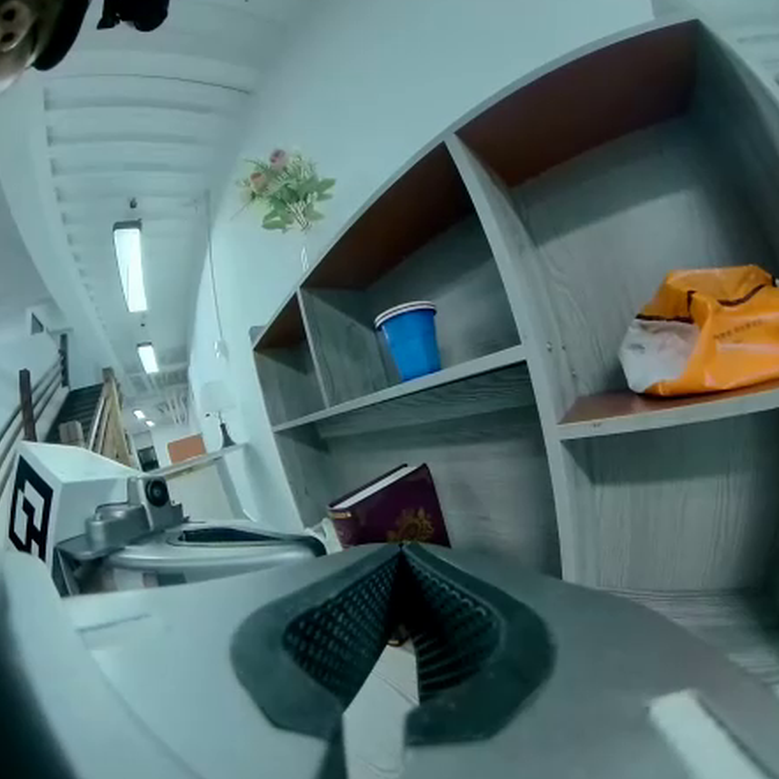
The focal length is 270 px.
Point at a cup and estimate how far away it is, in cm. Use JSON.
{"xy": [411, 341], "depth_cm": 29.3}
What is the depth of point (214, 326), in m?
1.53
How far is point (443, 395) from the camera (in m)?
0.40
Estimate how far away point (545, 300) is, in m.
0.23
